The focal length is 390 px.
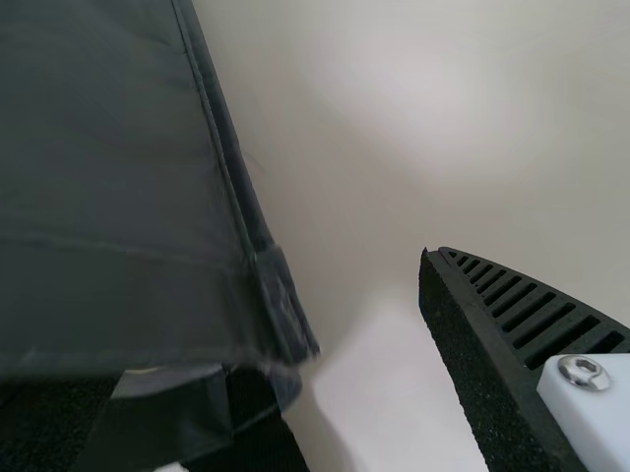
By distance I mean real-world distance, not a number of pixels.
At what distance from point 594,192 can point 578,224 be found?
0.014 m

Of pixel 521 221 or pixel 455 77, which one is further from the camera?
pixel 455 77

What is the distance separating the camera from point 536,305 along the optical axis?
0.269 ft

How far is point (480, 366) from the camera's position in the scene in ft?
0.247

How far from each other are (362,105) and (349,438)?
0.149 m

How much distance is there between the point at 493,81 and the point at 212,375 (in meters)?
0.175

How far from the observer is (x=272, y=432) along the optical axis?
16.0cm

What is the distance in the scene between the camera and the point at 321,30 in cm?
20.7

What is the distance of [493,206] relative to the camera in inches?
6.17

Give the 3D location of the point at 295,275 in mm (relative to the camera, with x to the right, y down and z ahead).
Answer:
(-9, 19, 178)

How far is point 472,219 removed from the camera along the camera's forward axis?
0.158 metres

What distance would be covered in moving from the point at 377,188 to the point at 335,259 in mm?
37

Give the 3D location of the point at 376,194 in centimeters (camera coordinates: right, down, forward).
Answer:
(2.7, -1.9, 17.5)

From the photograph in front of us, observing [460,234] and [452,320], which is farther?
[460,234]

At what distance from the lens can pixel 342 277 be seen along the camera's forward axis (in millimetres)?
171

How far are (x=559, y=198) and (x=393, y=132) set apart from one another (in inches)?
2.92

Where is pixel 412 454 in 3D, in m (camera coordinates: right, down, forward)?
(0.037, 0.083, 0.146)

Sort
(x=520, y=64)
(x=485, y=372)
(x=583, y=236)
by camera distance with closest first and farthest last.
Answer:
(x=485, y=372) < (x=583, y=236) < (x=520, y=64)

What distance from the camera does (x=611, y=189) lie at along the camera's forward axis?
0.473ft

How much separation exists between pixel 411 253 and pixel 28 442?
13.6 centimetres

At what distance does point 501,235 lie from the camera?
0.153 m

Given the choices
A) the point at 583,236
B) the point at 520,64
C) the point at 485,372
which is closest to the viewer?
the point at 485,372
